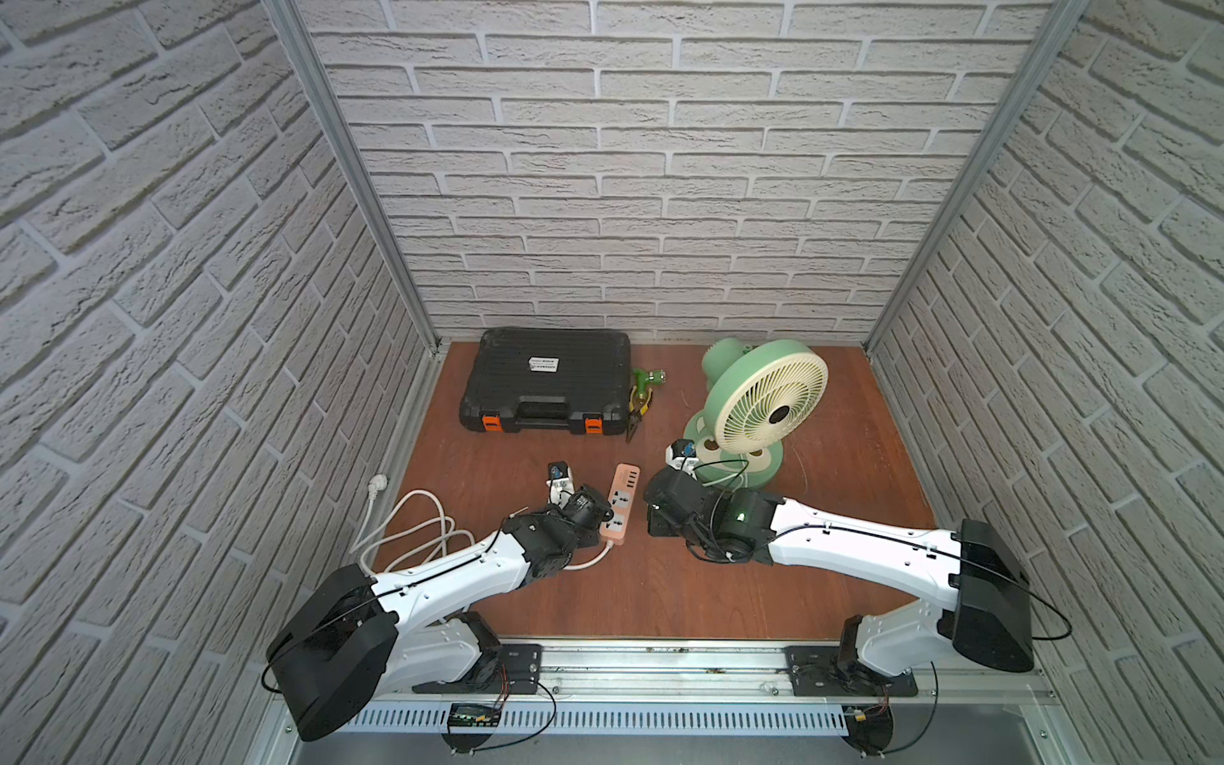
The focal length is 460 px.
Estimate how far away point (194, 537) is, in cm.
58.5
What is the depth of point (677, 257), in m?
1.069
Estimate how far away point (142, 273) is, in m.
0.509
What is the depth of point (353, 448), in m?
0.927
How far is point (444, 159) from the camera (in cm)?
89.3
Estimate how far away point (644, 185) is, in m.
0.936
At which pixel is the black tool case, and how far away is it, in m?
(533, 380), 1.055 m
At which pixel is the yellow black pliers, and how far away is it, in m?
(635, 414), 1.070 m
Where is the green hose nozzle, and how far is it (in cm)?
(656, 378), 111.5 cm
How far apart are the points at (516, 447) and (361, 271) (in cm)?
48.1
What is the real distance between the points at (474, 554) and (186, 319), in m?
0.453
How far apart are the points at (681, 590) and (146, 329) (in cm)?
83.6
